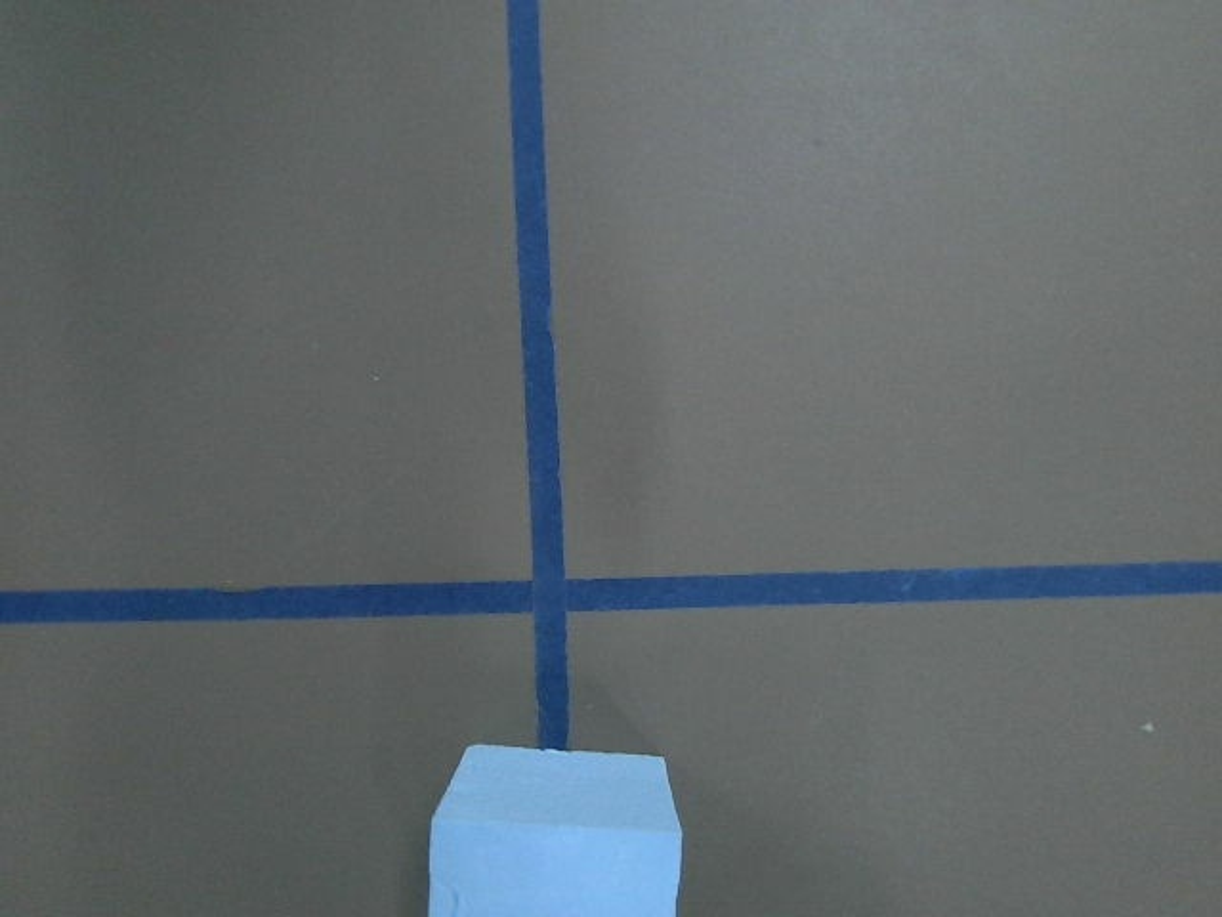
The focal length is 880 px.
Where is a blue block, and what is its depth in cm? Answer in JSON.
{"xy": [541, 831], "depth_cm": 20.7}
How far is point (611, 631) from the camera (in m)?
0.271
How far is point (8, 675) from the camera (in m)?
0.272
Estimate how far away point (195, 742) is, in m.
0.271
